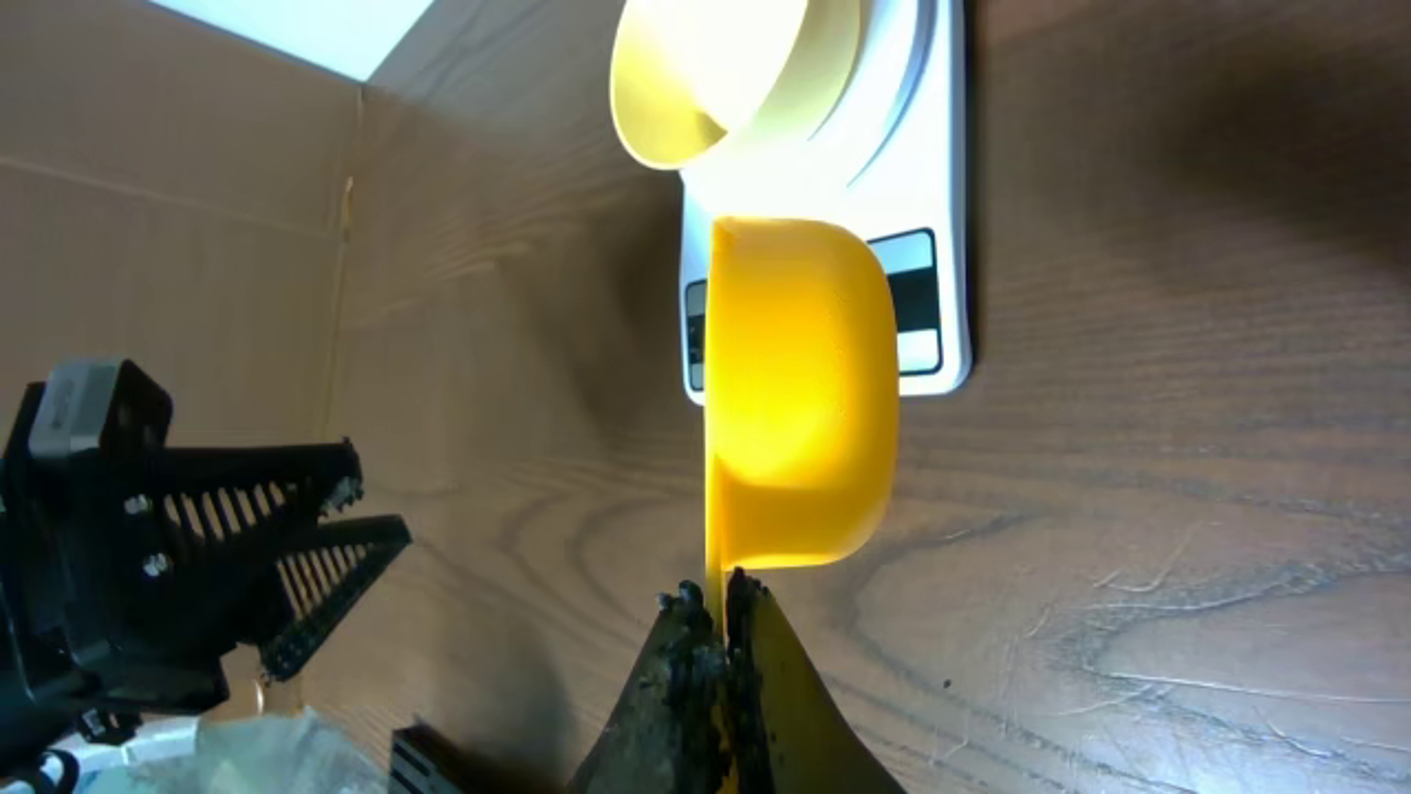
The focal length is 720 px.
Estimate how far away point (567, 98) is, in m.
0.532
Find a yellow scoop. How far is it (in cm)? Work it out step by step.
Pixel: (801, 320)
Opposite edges: (802, 221), (802, 565)
Apparent span = 565 - 221 = 344 px
True span ≈ 5.1 cm
Distance from the camera = focal length * true span / apparent span = 720 * 5.1 / 344 = 10.7 cm
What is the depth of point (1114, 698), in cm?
22.4
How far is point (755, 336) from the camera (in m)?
0.101
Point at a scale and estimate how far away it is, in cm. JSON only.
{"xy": [869, 177], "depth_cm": 28.9}
